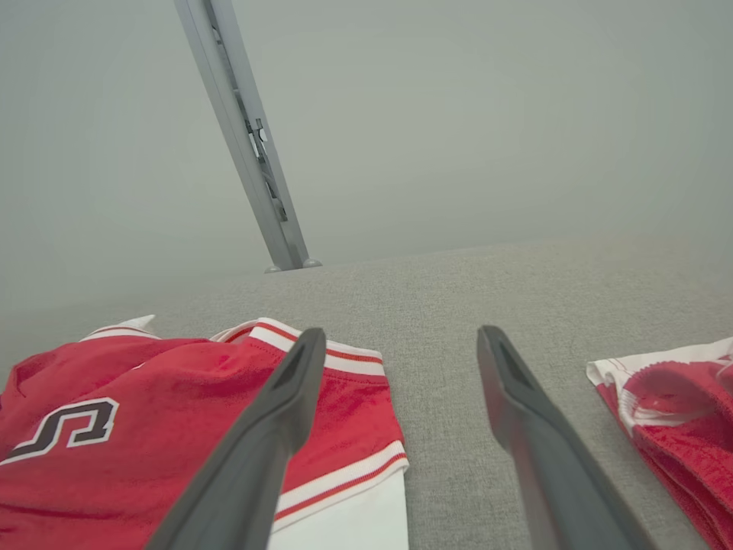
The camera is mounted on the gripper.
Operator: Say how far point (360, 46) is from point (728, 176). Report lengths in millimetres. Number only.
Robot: 652
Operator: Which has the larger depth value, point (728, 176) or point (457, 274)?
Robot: point (728, 176)
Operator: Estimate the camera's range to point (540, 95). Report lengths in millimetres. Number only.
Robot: 580
